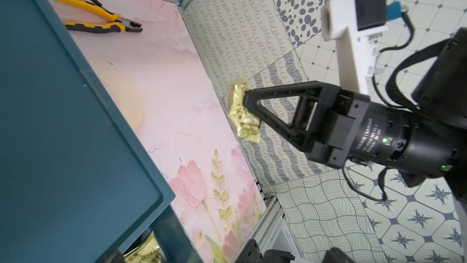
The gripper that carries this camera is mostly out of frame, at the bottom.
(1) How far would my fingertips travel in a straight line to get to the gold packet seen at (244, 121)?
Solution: Roughly 16 cm
